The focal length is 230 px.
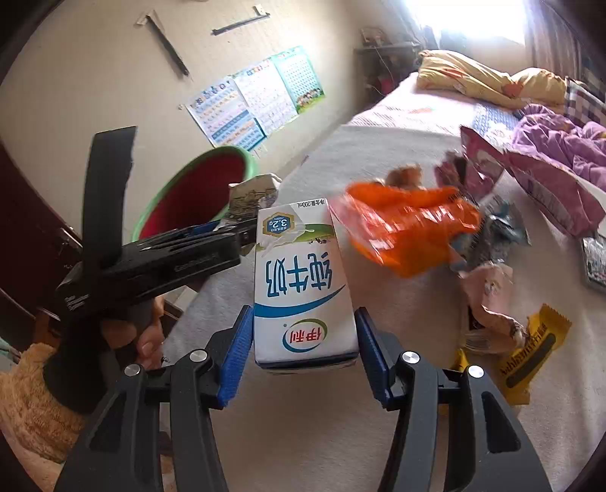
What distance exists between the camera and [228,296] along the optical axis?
0.241m

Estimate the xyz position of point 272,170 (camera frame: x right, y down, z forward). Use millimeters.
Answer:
(-235, -676, 1739)

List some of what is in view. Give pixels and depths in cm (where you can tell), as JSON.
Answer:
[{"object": "dark pink bag", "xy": [530, 182]}, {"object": "orange wrapper", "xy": [409, 231], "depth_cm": 12.2}, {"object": "white milk carton", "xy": [299, 288], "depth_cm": 11.8}, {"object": "crumpled pink paper", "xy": [489, 299], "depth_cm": 11.3}, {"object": "cup", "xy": [254, 197], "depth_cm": 18.8}, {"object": "bin", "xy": [250, 159], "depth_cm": 30.5}]

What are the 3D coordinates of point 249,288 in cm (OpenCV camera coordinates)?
(-5.5, 3.4, 23.7)

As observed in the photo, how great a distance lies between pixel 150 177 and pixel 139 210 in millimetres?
209

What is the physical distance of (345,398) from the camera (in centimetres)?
14.4

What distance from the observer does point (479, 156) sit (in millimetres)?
175

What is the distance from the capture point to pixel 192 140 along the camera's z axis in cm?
120.5

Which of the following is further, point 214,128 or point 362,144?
point 214,128

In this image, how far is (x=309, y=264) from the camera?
0.125m

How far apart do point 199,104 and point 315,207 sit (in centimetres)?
148.1

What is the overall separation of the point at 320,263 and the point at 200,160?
0.366 meters

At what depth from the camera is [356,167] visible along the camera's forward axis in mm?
287

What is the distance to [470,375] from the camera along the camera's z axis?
0.056 metres

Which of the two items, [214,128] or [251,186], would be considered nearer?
[251,186]

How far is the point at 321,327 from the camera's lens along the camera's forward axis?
104 mm

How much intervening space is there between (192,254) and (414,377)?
11.8 cm
